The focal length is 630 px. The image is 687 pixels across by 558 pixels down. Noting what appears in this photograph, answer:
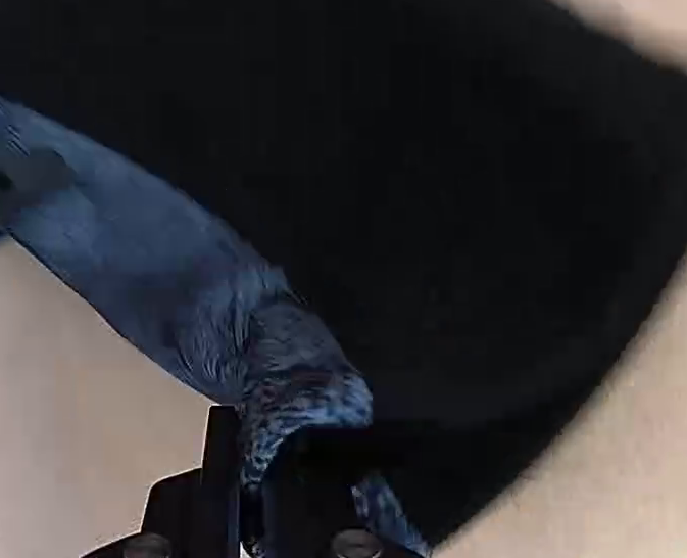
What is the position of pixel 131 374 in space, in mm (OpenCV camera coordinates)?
(-82, 38, 233)

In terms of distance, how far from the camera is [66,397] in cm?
26.2

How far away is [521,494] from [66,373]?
0.198 m

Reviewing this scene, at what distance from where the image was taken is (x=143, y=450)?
23.5 cm

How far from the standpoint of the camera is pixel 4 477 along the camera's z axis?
1.050 ft

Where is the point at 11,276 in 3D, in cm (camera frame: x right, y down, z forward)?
(-16.5, -0.1, 28.3)

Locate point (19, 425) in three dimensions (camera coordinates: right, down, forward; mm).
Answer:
(-169, 80, 295)

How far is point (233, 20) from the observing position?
8.20 inches

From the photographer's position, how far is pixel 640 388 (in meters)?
0.155

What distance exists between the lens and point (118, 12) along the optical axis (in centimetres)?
23.4

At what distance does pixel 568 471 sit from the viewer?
168 millimetres

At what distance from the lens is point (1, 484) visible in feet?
1.061

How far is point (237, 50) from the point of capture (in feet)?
0.678
